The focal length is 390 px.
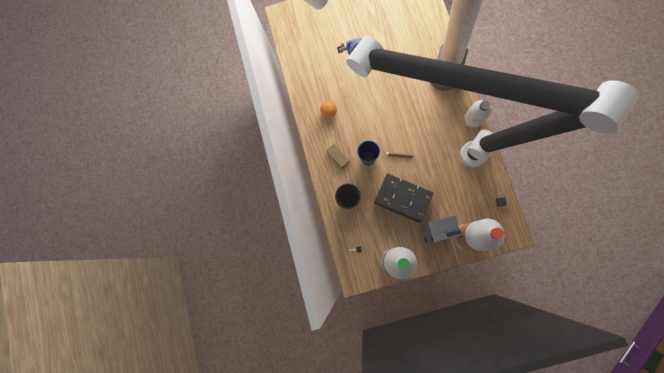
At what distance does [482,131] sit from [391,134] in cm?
30.8

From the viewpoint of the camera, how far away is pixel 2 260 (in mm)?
2155

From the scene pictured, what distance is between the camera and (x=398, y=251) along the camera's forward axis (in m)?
1.07

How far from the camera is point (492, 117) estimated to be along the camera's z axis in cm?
205.7

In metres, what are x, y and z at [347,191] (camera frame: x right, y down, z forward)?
(0.052, 0.017, 1.344)

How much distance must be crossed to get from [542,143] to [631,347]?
1018 mm

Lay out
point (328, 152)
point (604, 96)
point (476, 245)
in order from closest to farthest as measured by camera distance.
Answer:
point (604, 96) → point (476, 245) → point (328, 152)

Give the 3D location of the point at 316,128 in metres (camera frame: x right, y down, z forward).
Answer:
(-0.058, -0.210, 1.407)

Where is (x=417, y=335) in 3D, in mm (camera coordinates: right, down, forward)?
(336, 587, 1529)

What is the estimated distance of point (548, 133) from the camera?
34.62 inches

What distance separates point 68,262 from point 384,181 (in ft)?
3.61

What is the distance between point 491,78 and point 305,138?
29.10 inches

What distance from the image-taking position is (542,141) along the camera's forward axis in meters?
2.01

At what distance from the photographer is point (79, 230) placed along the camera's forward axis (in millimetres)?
2146

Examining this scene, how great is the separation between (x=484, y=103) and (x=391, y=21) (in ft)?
1.61

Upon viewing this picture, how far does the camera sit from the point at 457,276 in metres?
1.94

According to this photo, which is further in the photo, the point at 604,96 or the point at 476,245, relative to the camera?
the point at 476,245

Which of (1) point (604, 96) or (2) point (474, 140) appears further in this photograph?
(2) point (474, 140)

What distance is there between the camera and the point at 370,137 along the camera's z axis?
1.39 meters

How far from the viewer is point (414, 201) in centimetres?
127.1

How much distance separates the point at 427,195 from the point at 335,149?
1.166 ft

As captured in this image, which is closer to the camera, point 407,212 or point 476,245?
point 476,245

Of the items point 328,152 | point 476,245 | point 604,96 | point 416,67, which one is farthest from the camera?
point 328,152
